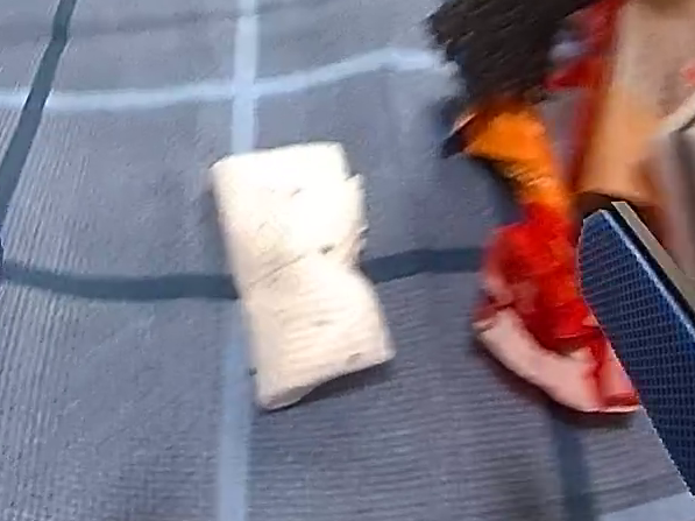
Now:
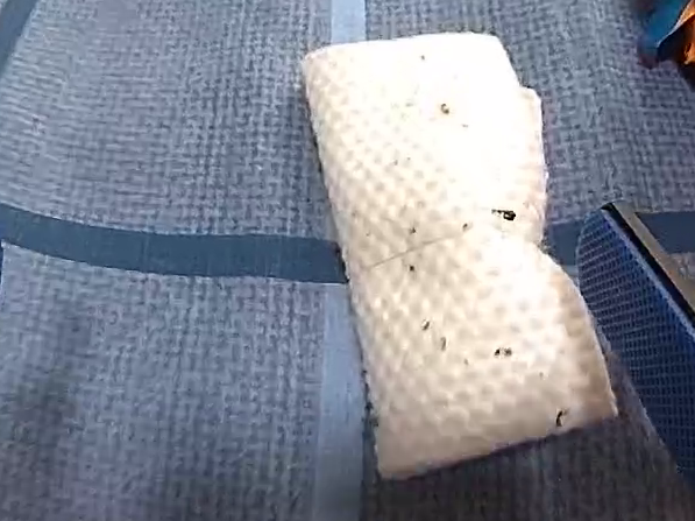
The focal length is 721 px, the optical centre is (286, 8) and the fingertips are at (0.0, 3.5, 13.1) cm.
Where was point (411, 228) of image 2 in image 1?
[268, 261]
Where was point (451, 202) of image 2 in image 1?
[292, 244]
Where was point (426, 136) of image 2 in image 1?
[282, 208]
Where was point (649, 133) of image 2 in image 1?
[436, 201]
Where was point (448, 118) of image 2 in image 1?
[299, 196]
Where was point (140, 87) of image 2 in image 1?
[109, 189]
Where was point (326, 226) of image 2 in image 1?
[226, 266]
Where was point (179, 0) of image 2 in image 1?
[132, 131]
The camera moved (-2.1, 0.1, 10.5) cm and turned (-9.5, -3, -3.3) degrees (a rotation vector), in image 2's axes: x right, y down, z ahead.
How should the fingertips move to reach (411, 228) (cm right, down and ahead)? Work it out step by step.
Same point in image 1: (268, 261)
Lens distortion: small
With the camera's turn undone = (268, 261) rotated by (9.5, 3, 3.3) degrees = (295, 133)
Shift in x = 295 - 411 = -116 px
Pixels from centre = 295 - 286 = 9 px
Depth = (focal length * move right - pixels from centre * move ahead) / shift = (721 * (-2.1) - 9 * 10.5) / (-116) = (-1514.1 - 94.5) / (-116) = -1608.6 / (-116) = 13.9 cm
Right of the camera ~ 2.5 cm
Down from the camera ~ 4.4 cm
From the fingertips = (right, down, depth) - fingertips = (2.5, 4.4, 13.9) - (0.0, 3.5, 13.1) = (2.5, 0.9, 0.8) cm
Between the fingers? maybe
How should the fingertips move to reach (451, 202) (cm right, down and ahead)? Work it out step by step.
Same point in image 1: (292, 244)
Lens distortion: small
With the camera's turn undone = (292, 244) rotated by (9.5, 3, 3.3) degrees = (319, 119)
Shift in x = 319 - 451 = -132 px
Pixels from centre = 319 - 286 = 33 px
Depth = (focal length * move right - pixels from centre * move ahead) / shift = (721 * (-2.1) - 33 * 10.5) / (-132) = (-1514.1 - 346.5) / (-132) = -1860.6 / (-132) = 14.1 cm
Right of the camera ~ 3.4 cm
Down from the camera ~ 4.0 cm
From the fingertips = (right, down, depth) - fingertips = (3.4, 4.0, 14.1) - (0.0, 3.5, 13.1) = (3.4, 0.5, 1.0) cm
Between the fingers? maybe
